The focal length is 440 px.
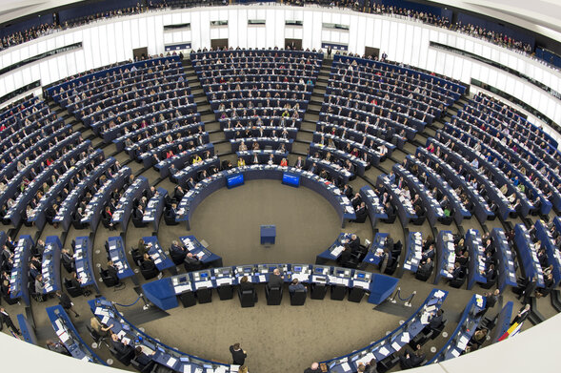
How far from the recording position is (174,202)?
18.3m

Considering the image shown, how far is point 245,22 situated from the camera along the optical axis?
3302 cm

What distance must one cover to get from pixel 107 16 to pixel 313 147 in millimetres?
18465

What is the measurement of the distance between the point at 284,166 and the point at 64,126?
38.3 feet

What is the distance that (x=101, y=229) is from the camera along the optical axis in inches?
676

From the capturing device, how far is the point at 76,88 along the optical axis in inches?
1012

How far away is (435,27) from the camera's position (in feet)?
94.6

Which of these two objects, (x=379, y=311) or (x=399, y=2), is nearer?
(x=379, y=311)

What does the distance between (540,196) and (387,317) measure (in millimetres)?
8560

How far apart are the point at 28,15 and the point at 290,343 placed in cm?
2452

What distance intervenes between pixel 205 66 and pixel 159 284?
18489 mm

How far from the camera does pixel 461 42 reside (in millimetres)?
27644

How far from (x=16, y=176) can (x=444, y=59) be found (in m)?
25.3

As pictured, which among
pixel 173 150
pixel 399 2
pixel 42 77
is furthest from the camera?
pixel 399 2

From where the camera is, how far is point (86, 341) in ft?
42.1

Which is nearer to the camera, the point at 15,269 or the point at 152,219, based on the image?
the point at 15,269

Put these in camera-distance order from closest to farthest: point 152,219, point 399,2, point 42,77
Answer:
1. point 152,219
2. point 42,77
3. point 399,2

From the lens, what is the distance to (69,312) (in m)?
13.7

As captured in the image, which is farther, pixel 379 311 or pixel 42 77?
pixel 42 77

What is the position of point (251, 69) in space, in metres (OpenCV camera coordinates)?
(-1.83, -7.43, 27.91)

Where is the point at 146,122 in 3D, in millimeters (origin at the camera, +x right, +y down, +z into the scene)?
(-7118, -3381, 23077)

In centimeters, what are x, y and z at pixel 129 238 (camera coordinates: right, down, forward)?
(-589, 200, 1696)

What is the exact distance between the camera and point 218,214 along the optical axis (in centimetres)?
1866
